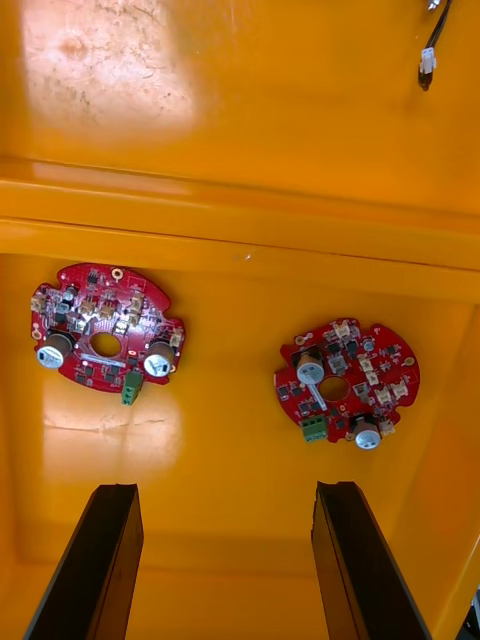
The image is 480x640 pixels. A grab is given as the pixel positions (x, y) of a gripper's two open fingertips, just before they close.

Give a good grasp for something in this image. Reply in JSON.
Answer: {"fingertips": [[371, 309], [407, 415]]}

